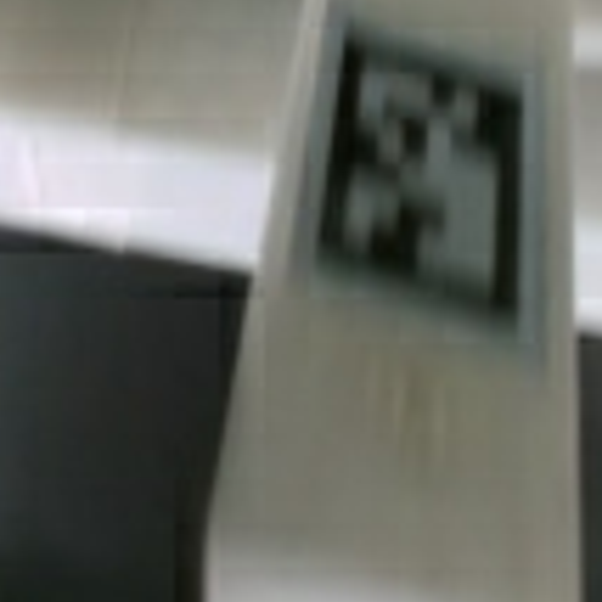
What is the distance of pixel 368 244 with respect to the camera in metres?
0.087

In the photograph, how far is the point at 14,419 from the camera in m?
0.293

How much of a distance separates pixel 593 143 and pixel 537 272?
3.28 inches

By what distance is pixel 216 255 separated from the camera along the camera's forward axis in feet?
0.576

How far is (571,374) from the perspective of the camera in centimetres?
8.4

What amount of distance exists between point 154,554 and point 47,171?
180 millimetres

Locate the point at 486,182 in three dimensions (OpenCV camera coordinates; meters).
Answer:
(0.019, -0.007, 0.091)

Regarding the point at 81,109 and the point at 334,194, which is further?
the point at 81,109

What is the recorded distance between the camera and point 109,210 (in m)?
0.173

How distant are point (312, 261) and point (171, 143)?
0.081 metres

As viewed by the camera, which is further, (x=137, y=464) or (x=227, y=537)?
(x=137, y=464)

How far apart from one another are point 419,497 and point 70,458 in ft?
0.798

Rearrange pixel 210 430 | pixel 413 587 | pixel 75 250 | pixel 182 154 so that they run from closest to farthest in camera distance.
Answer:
pixel 413 587 < pixel 182 154 < pixel 75 250 < pixel 210 430

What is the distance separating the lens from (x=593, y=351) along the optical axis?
0.237m

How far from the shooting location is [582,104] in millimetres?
165

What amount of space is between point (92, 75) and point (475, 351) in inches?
4.04

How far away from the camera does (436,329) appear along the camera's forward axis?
0.084 m

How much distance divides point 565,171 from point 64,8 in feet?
0.357

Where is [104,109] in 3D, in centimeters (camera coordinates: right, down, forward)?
(-3.6, -2.0, 16.3)

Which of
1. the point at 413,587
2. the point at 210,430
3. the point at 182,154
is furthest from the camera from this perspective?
the point at 210,430

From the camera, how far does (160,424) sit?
28.5 cm

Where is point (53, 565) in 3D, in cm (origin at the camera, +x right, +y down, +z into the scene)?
(-9.5, 5.7, 35.0)

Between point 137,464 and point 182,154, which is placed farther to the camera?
point 137,464
